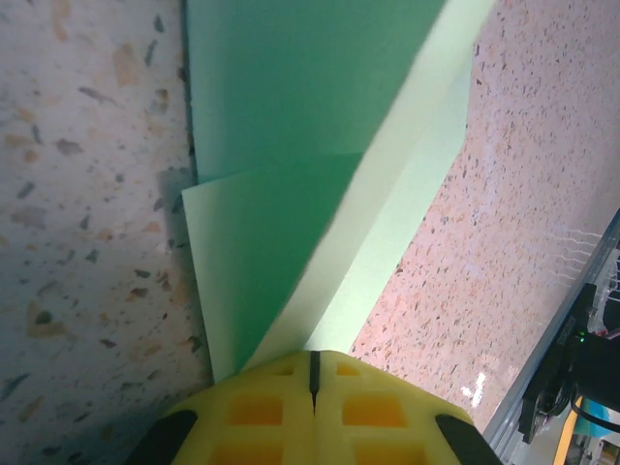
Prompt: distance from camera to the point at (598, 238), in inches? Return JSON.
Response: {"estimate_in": 16.5}

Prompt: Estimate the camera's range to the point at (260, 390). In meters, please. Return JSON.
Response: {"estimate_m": 0.070}

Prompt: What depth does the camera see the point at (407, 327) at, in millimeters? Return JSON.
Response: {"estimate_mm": 131}

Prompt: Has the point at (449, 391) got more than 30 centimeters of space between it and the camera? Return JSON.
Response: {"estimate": false}

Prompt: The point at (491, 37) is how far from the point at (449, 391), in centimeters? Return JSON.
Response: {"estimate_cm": 15.3}

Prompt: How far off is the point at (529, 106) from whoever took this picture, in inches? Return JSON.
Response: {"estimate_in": 6.5}

